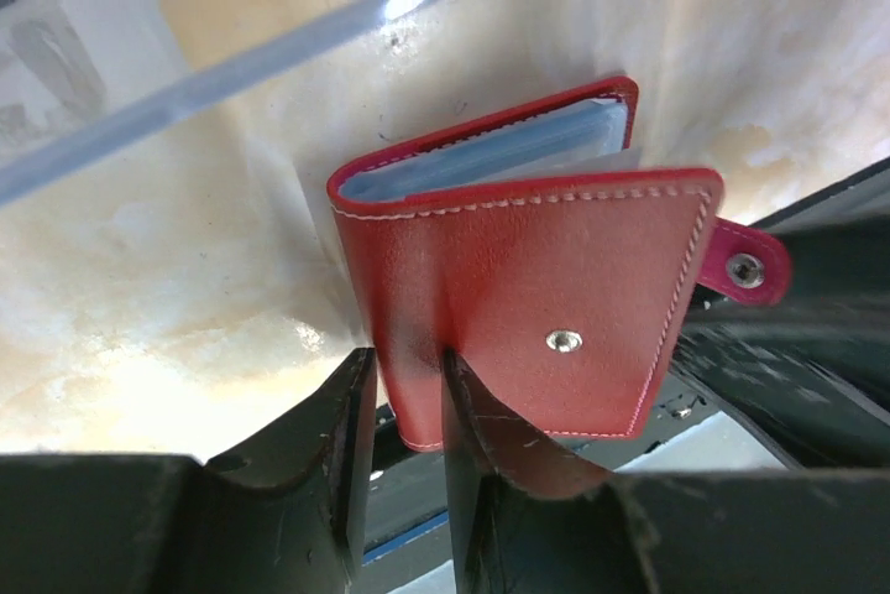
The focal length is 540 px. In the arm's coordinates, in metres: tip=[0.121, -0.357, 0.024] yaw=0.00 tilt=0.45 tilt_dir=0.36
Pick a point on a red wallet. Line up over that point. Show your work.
Red wallet: pixel (535, 272)
Going straight down, the gripper lands at: (404, 366)
Error right in the picture ≈ 0.023 m
Error up in the picture ≈ 0.039 m
Picture right, in the arm's axes = (cos(yaw), sin(yaw)) = (cos(0.00), sin(0.00)) = (1.000, 0.000)
Picture up, in the arm's axes = (-sin(yaw), cos(yaw)) = (0.000, 1.000)
Move = error right · picture right + error up · picture up = 0.023 · (1.000, 0.000) + 0.039 · (0.000, 1.000) = (0.023, 0.039) m
Goal = tip + move = (0.121, -0.357) + (0.023, 0.039) = (0.144, -0.318) m
Distance to move = √(0.023² + 0.039²) = 0.045 m
Lined up already (within 0.02 m)? 0.045 ≥ 0.02, so no
